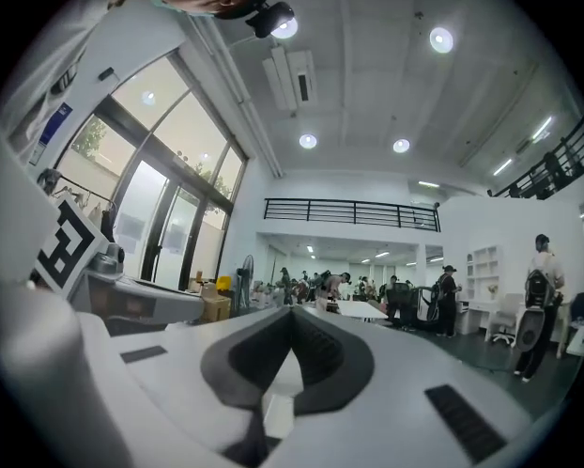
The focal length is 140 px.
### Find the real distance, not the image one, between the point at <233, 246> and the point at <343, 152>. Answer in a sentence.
My estimate is 5.11 m.

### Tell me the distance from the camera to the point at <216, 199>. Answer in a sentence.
I'd estimate 3.11 m.

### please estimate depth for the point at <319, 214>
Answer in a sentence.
The depth is 4.61 m.

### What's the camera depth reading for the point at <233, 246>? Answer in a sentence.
Its depth is about 3.56 m.

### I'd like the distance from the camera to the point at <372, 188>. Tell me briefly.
Roughly 4.51 m from the viewpoint.

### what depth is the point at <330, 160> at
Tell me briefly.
About 4.95 m.

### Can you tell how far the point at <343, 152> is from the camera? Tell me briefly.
Approximately 4.91 m.

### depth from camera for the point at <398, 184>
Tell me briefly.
4.38 m or so.

